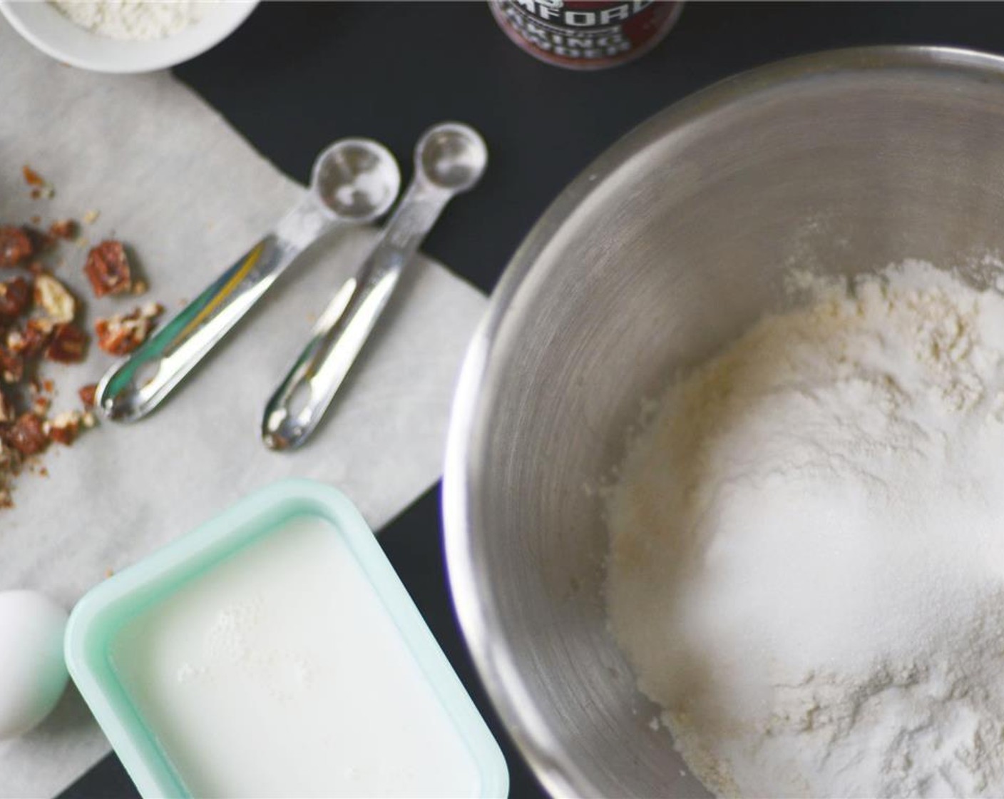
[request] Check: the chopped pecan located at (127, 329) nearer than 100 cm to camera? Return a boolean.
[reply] true
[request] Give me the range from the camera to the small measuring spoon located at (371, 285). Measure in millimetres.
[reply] 554 mm
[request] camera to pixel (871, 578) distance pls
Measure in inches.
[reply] 19.0 in
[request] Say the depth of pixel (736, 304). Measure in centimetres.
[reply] 52.6 cm
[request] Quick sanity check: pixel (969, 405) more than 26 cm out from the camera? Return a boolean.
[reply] true
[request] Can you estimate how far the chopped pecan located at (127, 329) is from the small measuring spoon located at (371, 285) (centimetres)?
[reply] 7.8 cm
